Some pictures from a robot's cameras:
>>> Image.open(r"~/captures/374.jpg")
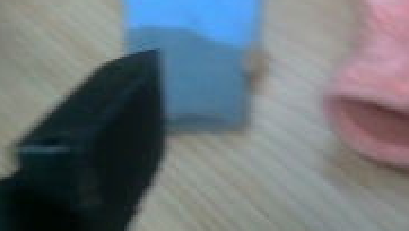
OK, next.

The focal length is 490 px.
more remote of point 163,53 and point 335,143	point 163,53
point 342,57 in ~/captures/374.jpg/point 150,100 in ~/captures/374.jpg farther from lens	point 342,57 in ~/captures/374.jpg
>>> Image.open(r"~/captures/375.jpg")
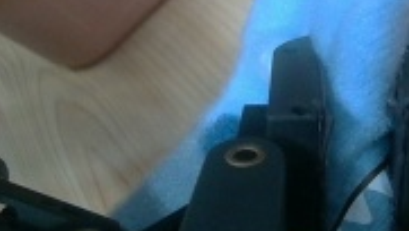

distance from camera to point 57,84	282 millimetres
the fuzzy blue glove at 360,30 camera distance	82 millimetres
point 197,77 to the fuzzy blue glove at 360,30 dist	158 millimetres
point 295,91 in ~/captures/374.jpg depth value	243 millimetres
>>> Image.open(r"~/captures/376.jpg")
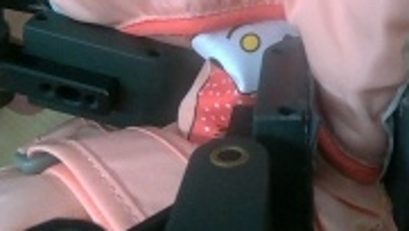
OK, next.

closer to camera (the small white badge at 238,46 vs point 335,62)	point 335,62
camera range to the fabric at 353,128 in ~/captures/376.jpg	89 millimetres
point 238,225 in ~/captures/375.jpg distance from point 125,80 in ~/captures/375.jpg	206 millimetres
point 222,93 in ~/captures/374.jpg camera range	240 millimetres
